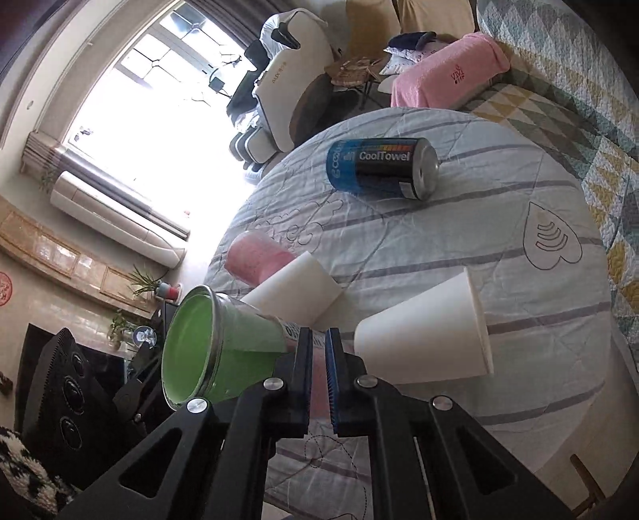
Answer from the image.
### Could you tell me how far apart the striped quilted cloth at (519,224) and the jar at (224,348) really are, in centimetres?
24.0 centimetres

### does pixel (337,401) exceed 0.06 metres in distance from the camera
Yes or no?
Yes

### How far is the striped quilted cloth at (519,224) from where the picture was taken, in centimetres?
15.8 centimetres

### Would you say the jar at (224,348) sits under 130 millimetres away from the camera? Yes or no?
Yes

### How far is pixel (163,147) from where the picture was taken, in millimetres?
2026 millimetres

